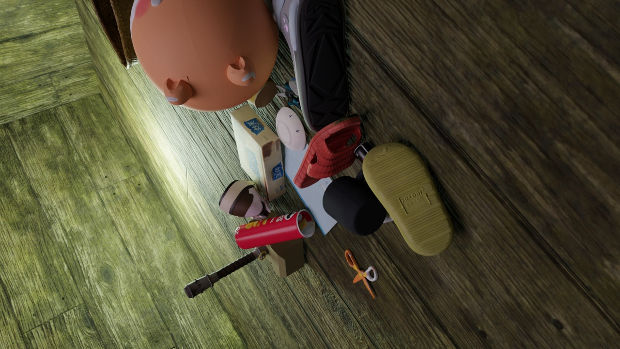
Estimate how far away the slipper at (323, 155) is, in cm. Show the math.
Edges: (357, 114), (297, 186)
True size across the line of sight: about 17.2 cm
Apparent size = sqrt((357 - 297)^2 + (186 - 114)^2) = 94 px
Focal length: about 440 px
Depth = focal length * true size / apparent size = 440 * 17.2 / 94 = 80.5 cm
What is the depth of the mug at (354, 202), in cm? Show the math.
Edges: (337, 178), (370, 234)
True size across the line of sight: about 11.9 cm
Apparent size = sqrt((370 - 337)^2 + (234 - 178)^2) = 65 px
Depth = focal length * true size / apparent size = 440 * 11.9 / 65 = 80.6 cm
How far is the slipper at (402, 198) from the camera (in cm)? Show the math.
Edges: (377, 145), (446, 249)
True size across the line of sight: about 19.6 cm
Apparent size = sqrt((446 - 377)^2 + (249 - 145)^2) = 125 px
Depth = focal length * true size / apparent size = 440 * 19.6 / 125 = 69.0 cm
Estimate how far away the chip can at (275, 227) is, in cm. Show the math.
Edges: (235, 240), (315, 222)
True size across the line of sight: about 21.1 cm
Apparent size = sqrt((315 - 235)^2 + (240 - 222)^2) = 82 px
Depth = focal length * true size / apparent size = 440 * 21.1 / 82 = 113.2 cm
